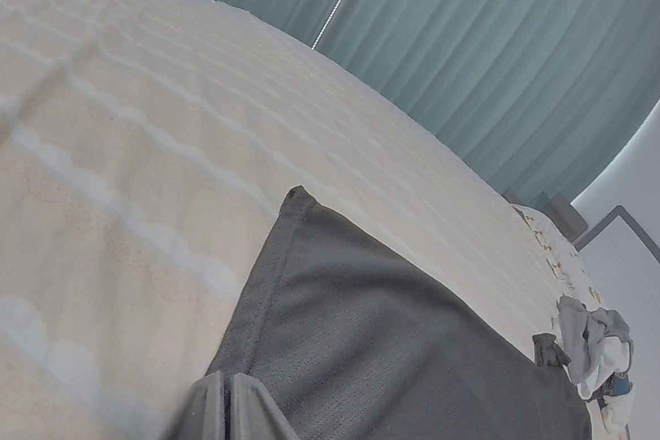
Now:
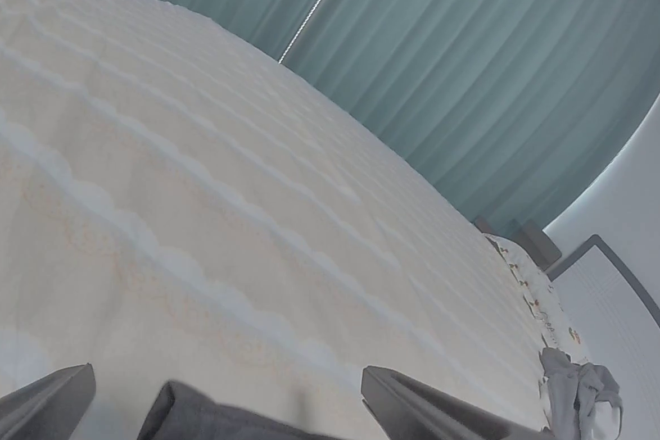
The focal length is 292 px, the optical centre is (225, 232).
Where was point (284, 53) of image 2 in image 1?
[316, 40]
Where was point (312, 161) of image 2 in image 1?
[347, 121]
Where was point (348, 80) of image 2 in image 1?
[377, 62]
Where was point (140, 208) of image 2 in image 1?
[255, 131]
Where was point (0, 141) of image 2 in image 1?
[173, 94]
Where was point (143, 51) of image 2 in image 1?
[217, 45]
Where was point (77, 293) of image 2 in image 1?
[240, 158]
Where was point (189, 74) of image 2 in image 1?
[252, 61]
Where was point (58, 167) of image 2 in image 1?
[209, 109]
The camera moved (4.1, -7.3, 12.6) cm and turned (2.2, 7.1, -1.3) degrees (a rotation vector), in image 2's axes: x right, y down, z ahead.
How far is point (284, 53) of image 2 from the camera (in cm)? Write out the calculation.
In image 1: (316, 40)
Lens distortion: too large to triangulate
Depth by eye ~ 119.0 cm
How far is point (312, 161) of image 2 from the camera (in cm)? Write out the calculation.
In image 1: (347, 121)
Lens distortion: too large to triangulate
Depth by eye ~ 33.6 cm
